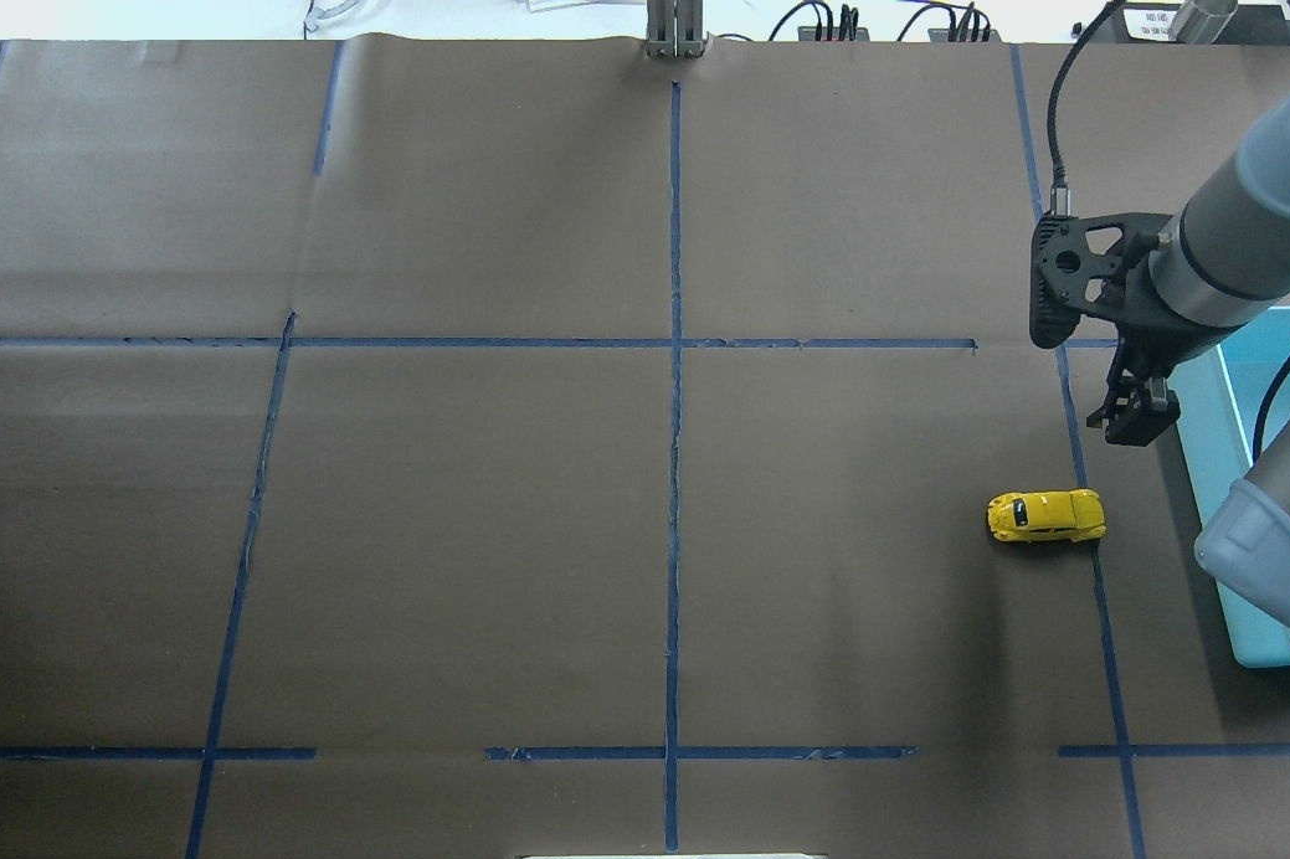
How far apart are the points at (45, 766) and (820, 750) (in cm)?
66.8
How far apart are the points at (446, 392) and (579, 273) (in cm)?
19.0
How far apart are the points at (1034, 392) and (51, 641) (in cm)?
96.2
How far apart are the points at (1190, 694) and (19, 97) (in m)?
1.393
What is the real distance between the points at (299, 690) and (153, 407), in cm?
33.1
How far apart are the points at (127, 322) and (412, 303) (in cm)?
29.2
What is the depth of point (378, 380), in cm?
88.3
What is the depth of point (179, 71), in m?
1.023
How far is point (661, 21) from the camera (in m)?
0.990
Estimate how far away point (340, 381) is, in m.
0.881
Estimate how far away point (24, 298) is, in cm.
90.2
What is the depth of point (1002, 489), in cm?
83.9
